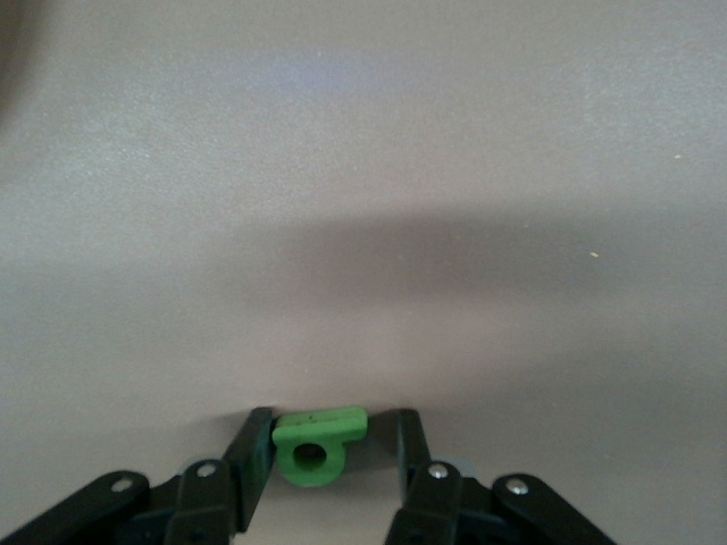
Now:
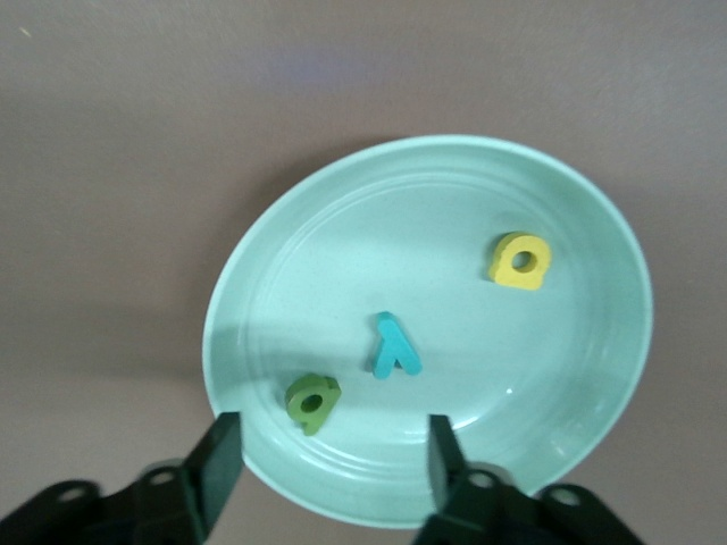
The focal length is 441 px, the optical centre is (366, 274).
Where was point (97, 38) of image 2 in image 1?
[663, 241]
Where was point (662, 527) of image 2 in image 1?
out of view
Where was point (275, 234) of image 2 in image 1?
out of view
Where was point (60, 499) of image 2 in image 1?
on the gripper
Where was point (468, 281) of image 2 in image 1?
out of view
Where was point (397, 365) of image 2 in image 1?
out of view
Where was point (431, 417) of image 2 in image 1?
on the gripper
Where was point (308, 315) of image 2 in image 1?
out of view
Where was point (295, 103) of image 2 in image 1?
out of view
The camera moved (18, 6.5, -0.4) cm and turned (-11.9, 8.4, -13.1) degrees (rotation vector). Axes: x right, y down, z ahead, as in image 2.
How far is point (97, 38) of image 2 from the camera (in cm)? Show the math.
In image 1: (663, 241)
Lens distortion: small
Without the rotation = (663, 241) rotated by (11.9, -8.4, 13.1) degrees = (592, 212)
Parallax in x = 592 - 97 = 495 px
Pixels from centre = 592 - 366 = 226 px
Depth = (focal length * move right - pixels from centre * move ahead) / parallax = (441 * 18 - 226 * (-0.4)) / 495 = (7938 - (-90.4)) / 495 = 8028.4 / 495 = 16.2 cm
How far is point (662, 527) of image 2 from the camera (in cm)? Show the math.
In image 1: out of view, so can't triangulate
Depth by eye: about 28.4 cm
